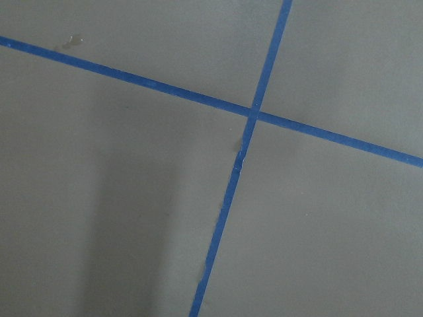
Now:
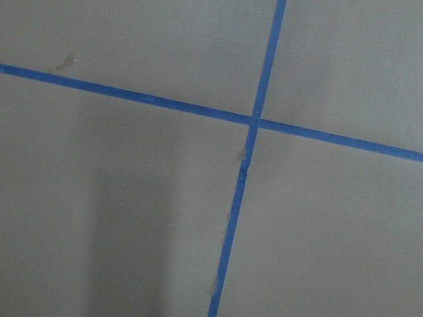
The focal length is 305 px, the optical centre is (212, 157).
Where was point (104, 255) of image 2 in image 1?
[96, 234]
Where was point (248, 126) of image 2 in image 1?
[246, 117]
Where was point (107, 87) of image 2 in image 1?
[111, 69]
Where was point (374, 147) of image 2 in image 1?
[370, 148]
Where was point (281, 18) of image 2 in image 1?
[287, 13]
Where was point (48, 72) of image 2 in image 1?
[54, 50]
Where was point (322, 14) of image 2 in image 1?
[328, 12]
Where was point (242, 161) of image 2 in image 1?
[238, 151]
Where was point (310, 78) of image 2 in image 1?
[311, 74]
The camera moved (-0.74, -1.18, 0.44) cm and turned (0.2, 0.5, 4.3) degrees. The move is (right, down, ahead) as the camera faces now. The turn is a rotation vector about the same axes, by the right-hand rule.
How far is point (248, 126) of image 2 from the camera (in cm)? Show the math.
Match in image 1: (246, 117)
Lens distortion: small
Corrected for the turn = (246, 117) rotated by (-0.2, -0.5, -4.3) degrees = (240, 116)
Parallax in y = 116 - 126 = -10 px
Pixels from centre = 116 - 157 = -41 px
Depth = (focal length * move down - pixels from centre * move ahead) / parallax = (305 * (-1.18) - (-41) * 0.44) / (-10) = (-359.9 - (-18.04)) / (-10) = -341.86 / (-10) = 34.2 cm
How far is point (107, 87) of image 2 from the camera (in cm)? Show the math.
Match in image 1: (111, 69)
Lens distortion: small
Corrected for the turn = (111, 69) rotated by (-0.2, -0.5, -4.3) degrees = (102, 78)
Parallax in y = 78 - 87 = -9 px, too small to triangulate
Depth by eye ≈ 34.0 cm
